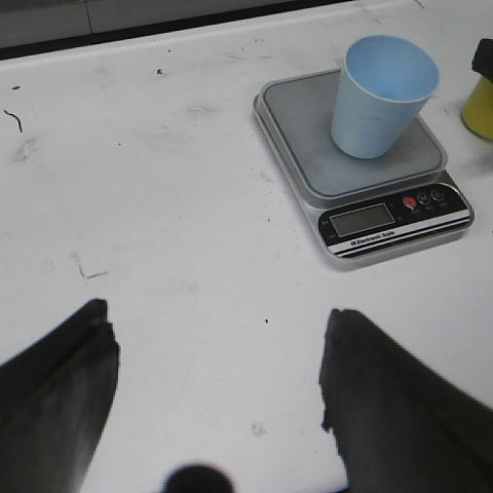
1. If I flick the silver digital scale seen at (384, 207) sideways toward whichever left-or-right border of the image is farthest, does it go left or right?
left
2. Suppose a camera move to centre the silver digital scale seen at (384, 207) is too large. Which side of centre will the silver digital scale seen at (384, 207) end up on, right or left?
left
